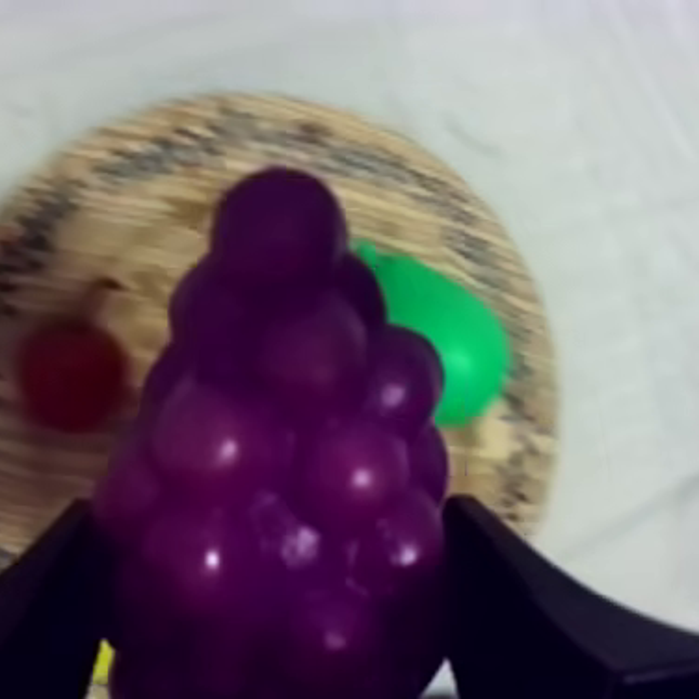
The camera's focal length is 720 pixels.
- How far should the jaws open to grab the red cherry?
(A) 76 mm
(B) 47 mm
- B
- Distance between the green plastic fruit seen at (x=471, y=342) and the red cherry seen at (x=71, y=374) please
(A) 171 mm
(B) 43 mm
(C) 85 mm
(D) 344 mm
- A
